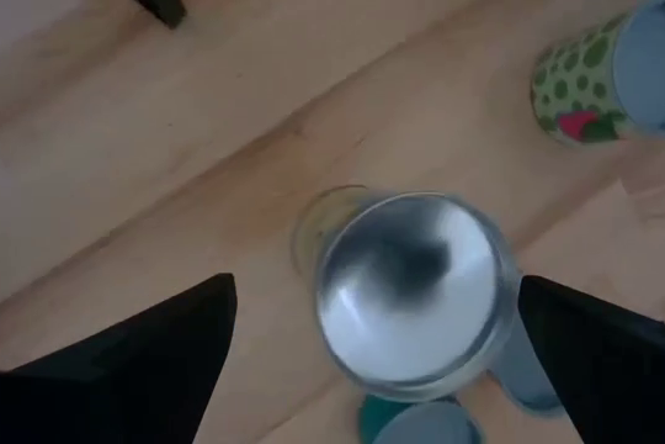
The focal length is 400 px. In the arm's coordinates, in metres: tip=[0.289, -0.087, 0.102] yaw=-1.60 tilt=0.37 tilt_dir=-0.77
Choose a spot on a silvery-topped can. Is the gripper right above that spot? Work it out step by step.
Silvery-topped can: at (410, 296)
Going straight down, the gripper lands at: (368, 283)
Error right in the image ≈ 0.014 m
Error up in the image ≈ -0.005 m
Image right, in the arm's axes = (cos(yaw), sin(yaw)) = (cos(-1.60), sin(-1.60)) = (-0.029, -1.000)
Image up, in the arm's axes = (-sin(yaw), cos(yaw)) = (1.000, -0.029)
Move = error right · image right + error up · image up = 0.014 · (-0.029, -1.000) + (-0.005) · (1.000, -0.029) = (-0.005, -0.014) m
Goal = tip + move = (0.289, -0.087) + (-0.005, -0.014) = (0.284, -0.101) m
Length of the move = √((-0.005)² + (-0.014)²) = 0.015 m
Lined up (within 0.02 m)? 0.015 < 0.02, so yes
